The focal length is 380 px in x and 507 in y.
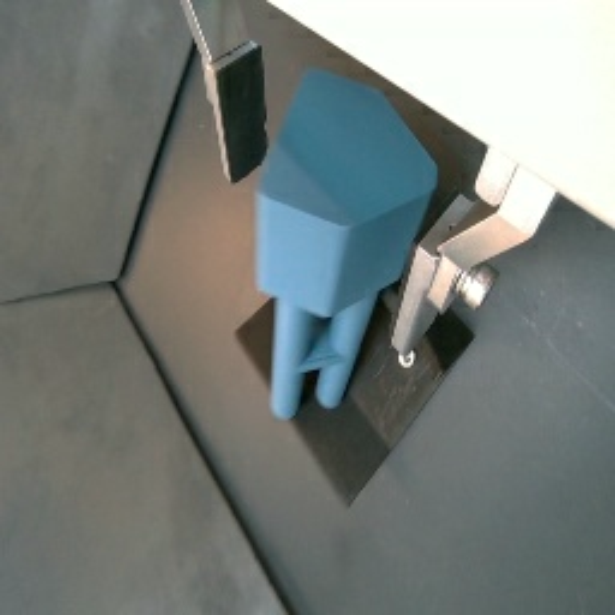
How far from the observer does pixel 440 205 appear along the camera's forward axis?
0.219 metres

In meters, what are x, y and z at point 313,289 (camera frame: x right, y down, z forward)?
(0.005, -0.005, 0.142)

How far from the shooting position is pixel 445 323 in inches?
8.00

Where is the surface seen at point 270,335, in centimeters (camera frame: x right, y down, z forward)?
(-2.2, 1.5, 27.6)

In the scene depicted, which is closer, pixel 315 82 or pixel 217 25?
pixel 217 25

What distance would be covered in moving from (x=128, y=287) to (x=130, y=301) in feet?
0.040

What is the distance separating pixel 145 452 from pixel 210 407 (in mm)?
71

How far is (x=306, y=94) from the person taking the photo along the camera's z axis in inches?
5.85

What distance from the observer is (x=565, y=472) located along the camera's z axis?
199 mm

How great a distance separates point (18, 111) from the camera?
0.339 metres

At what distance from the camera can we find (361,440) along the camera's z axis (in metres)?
0.248

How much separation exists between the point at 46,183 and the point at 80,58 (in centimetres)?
10.2

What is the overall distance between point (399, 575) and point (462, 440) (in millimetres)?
89

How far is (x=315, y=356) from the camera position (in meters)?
0.204

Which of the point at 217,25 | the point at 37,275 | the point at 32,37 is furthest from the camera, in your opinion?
the point at 37,275

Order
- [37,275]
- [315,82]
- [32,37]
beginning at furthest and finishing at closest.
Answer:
[37,275]
[32,37]
[315,82]

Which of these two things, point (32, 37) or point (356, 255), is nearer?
point (356, 255)

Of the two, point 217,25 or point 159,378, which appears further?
point 159,378

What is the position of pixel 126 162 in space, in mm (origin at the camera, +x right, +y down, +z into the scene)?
(-168, -105, 359)

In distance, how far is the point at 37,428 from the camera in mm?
365

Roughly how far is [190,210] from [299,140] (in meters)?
0.235

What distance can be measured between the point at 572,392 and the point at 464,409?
0.180ft

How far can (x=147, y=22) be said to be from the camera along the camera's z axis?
12.29 inches
